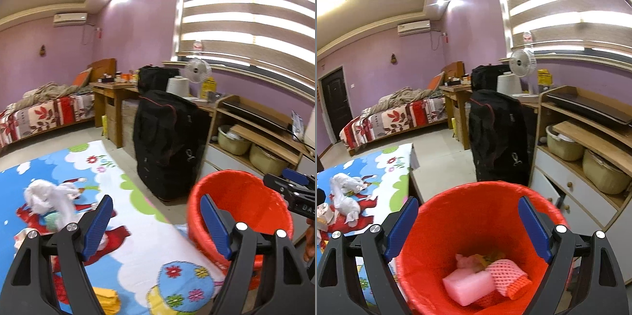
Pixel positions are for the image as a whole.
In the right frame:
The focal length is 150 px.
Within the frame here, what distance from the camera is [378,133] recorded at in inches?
77.24

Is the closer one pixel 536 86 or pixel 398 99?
pixel 536 86

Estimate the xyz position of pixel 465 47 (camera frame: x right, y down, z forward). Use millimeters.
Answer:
(-120, -1643, 1776)

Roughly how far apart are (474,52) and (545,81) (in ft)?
4.211

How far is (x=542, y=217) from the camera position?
8.4 centimetres

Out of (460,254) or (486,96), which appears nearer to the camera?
(460,254)

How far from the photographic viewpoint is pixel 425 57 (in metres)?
2.867

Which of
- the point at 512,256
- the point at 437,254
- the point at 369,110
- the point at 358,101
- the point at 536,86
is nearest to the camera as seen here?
the point at 437,254

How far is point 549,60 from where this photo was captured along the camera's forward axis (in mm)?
699

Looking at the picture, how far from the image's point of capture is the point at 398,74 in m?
2.829

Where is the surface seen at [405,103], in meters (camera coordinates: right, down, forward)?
(-1.299, -1.049, 2.511)

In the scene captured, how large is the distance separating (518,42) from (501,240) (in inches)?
52.90

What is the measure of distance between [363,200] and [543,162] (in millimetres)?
714

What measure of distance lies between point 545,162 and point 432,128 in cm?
217.1

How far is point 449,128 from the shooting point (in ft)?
7.752

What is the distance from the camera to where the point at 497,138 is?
0.717 meters

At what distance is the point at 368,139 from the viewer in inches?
75.93
